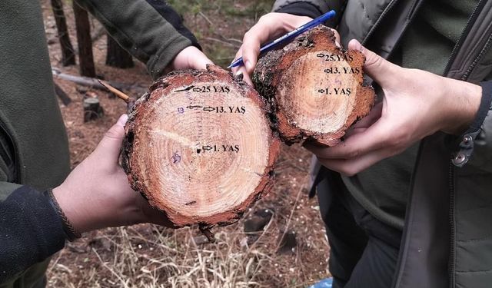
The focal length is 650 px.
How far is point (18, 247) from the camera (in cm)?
60.6
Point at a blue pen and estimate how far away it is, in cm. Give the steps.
Pixel: (289, 35)
Edges: (227, 67), (334, 11)
Size in pixels = sqrt((334 - 227)^2 + (67 - 11)^2) = 121 px
Real size: about 14.0 cm
Depth = focal length * real size / size in pixels = 650 * 14.0 / 121 = 75.2 cm
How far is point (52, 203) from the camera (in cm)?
62.4
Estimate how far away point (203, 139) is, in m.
0.609
